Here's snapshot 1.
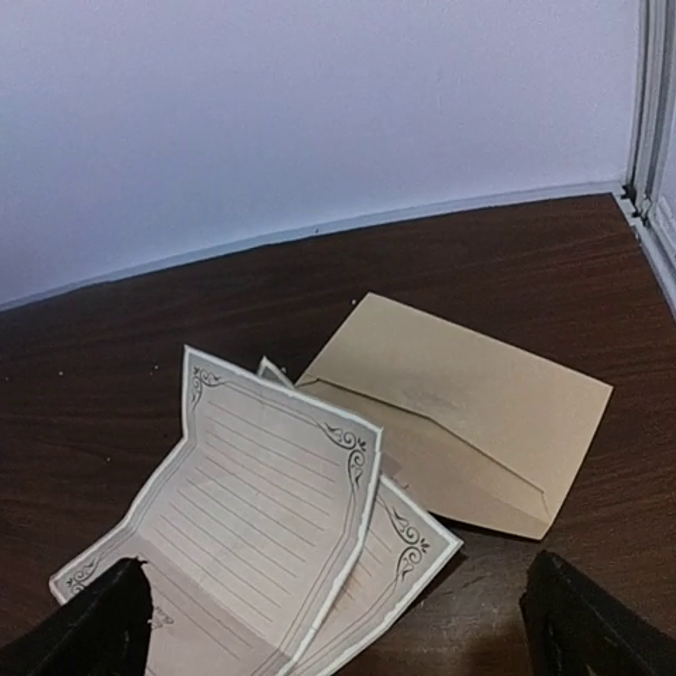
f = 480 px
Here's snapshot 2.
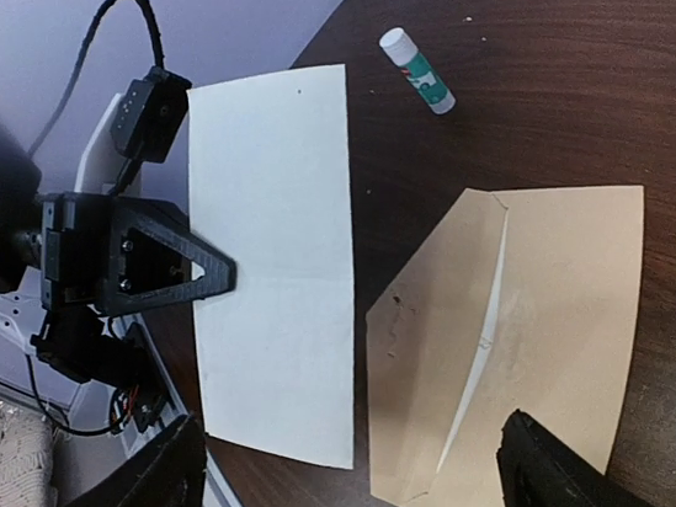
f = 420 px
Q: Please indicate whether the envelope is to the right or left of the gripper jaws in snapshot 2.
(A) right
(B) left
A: A
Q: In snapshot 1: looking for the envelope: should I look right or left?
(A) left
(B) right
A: B
